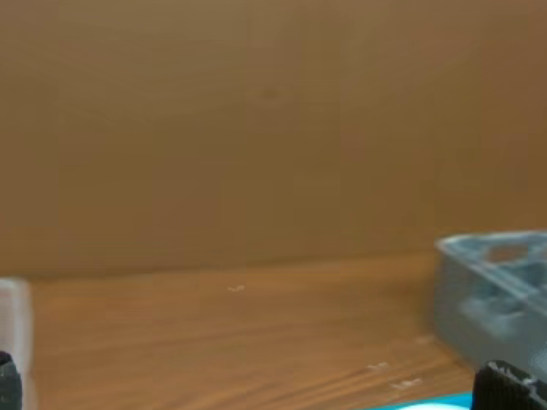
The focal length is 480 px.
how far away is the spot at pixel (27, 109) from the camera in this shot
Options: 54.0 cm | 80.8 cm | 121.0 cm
54.0 cm
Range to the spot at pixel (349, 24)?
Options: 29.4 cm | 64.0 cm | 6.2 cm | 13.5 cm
64.0 cm
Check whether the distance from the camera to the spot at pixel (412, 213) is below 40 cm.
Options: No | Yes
No
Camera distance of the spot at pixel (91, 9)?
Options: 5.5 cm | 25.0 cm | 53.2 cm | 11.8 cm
53.2 cm
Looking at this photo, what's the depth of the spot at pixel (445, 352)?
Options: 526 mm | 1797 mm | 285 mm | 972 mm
526 mm
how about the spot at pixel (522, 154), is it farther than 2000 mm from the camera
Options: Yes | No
No
